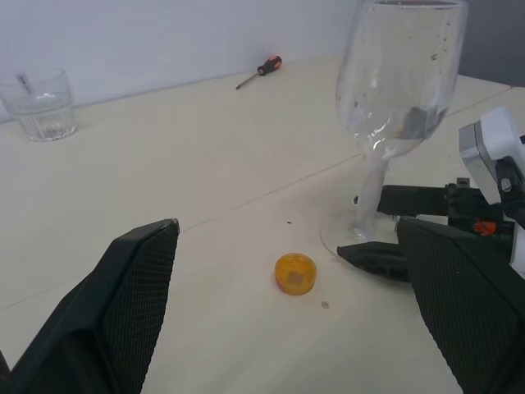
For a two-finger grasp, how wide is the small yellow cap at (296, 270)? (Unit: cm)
~2.8 centimeters
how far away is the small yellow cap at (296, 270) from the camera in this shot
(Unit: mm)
~228 millimeters
